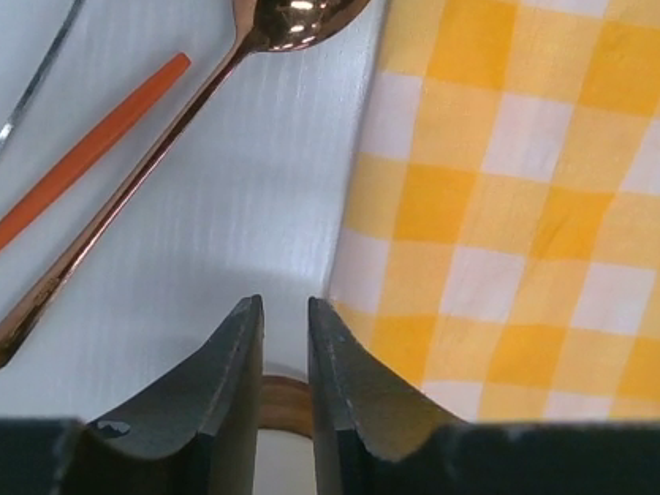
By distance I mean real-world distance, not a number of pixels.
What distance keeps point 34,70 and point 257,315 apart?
12.5 centimetres

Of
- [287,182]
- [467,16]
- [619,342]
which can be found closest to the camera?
[467,16]

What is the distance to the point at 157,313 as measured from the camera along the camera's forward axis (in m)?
0.220

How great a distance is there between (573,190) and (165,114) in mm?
138

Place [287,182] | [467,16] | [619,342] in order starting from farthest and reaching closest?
[619,342]
[287,182]
[467,16]

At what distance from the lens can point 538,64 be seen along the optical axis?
193 mm

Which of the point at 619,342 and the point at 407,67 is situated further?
the point at 619,342

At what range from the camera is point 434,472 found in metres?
0.035

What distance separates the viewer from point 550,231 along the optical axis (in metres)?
0.214

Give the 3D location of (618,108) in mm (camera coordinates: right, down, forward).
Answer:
(90, -44, 200)

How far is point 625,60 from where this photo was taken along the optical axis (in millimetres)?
194

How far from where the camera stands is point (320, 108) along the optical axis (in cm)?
20.0

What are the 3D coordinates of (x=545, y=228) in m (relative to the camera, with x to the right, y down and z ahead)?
(0.072, -0.006, 0.213)

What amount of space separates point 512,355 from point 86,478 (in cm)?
21.4

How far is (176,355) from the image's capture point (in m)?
0.226

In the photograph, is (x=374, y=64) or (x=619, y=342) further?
(x=619, y=342)

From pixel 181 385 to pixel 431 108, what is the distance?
13.5cm

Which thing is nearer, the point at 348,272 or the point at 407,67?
the point at 407,67

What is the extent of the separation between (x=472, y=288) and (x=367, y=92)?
0.252ft

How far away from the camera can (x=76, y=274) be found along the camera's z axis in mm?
213

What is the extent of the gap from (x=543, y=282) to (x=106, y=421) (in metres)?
0.179

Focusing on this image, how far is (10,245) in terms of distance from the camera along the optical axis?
207 mm

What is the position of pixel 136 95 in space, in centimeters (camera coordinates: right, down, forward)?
(-6.4, -4.9, 19.2)
